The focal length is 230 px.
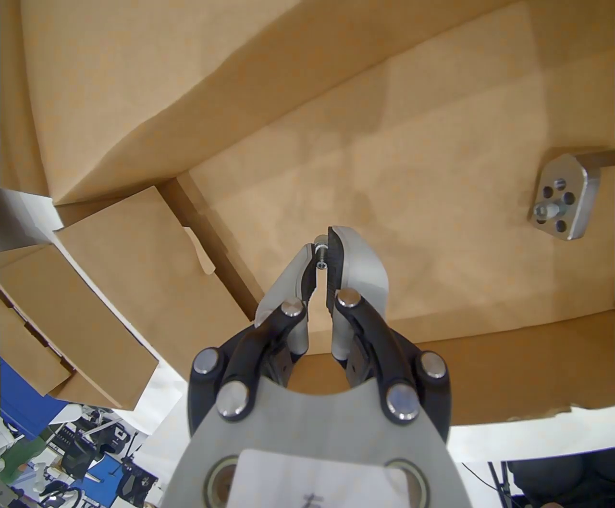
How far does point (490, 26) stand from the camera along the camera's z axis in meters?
0.099

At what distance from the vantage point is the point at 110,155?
0.095 metres

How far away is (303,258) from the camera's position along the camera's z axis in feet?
0.377

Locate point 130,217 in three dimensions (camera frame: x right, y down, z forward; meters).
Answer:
(-0.121, -0.017, 0.140)

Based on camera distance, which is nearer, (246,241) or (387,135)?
(387,135)

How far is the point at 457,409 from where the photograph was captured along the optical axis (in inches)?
5.72

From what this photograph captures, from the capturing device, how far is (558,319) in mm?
158

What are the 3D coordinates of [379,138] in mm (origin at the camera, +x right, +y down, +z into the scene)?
(36, -60, 130)

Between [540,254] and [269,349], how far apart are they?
171mm

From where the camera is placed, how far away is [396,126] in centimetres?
12.6

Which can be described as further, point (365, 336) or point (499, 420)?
point (499, 420)

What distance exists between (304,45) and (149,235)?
144mm

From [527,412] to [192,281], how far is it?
232mm

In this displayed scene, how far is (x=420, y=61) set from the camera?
111 mm

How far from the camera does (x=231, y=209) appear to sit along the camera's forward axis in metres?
0.170

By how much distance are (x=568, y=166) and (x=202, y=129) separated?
180 millimetres

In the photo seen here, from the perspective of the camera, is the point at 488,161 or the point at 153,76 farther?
the point at 488,161
